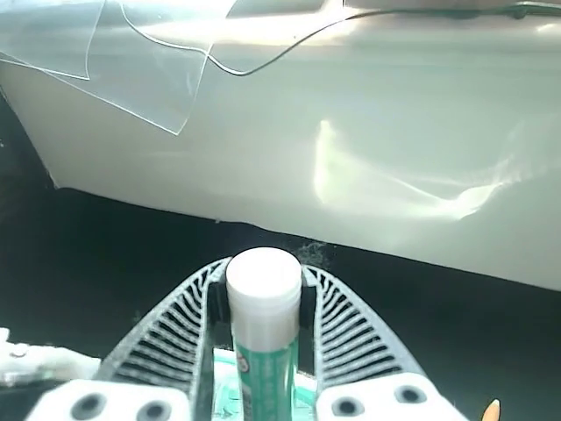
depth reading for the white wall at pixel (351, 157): 41.3 centimeters
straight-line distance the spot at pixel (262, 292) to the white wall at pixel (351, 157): 31.9 centimeters
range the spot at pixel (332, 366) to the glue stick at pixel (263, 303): 3.0 centimeters
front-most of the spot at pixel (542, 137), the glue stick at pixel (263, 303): The glue stick at pixel (263, 303)
